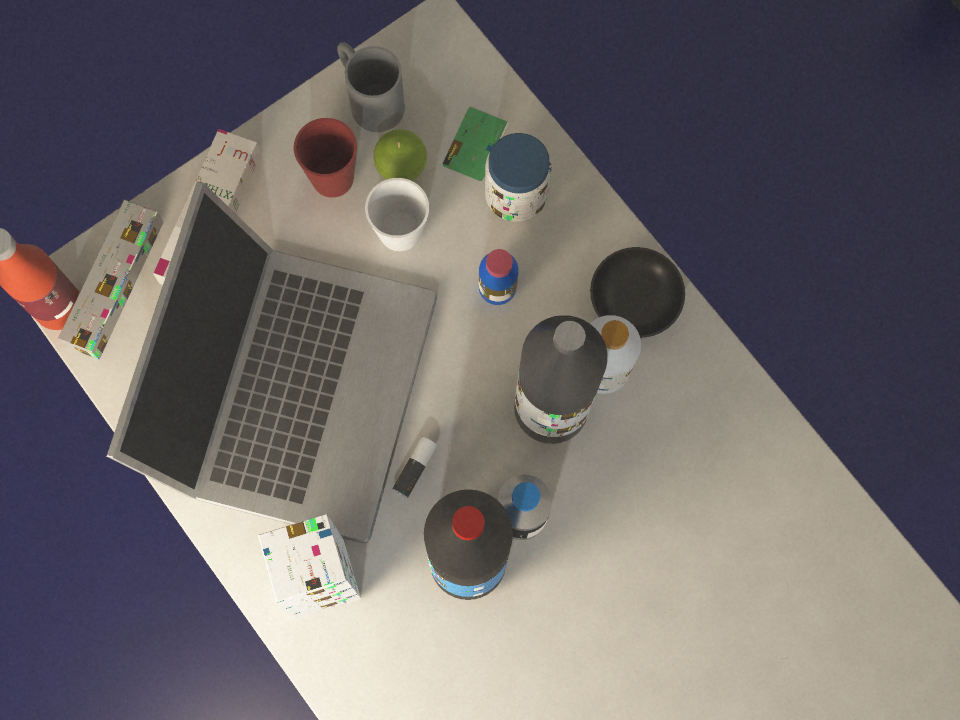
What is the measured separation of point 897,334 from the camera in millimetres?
2661

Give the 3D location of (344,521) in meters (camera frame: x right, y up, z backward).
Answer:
(-0.155, -0.185, -1.630)

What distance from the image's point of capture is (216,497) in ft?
5.37

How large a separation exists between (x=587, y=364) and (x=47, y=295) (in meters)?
0.62

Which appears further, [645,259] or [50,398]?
[50,398]

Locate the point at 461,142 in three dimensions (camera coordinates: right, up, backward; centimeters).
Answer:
(-2.3, 26.9, -176.2)

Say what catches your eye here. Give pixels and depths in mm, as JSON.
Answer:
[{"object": "laptop", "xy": [272, 377], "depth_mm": 1673}, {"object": "mug", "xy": [373, 80], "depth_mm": 1768}]

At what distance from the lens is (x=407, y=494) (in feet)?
5.36

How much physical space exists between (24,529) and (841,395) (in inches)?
59.18

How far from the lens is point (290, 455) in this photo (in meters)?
1.65

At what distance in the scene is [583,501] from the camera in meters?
1.65

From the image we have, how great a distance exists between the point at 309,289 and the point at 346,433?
0.595ft

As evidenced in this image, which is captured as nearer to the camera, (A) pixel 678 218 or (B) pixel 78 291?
(B) pixel 78 291

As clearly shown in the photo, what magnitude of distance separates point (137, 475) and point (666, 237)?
1.08 meters

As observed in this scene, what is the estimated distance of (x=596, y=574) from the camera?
1.63m

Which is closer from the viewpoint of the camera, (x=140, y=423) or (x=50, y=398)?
(x=140, y=423)

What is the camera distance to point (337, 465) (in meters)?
1.65

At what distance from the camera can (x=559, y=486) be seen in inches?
65.16
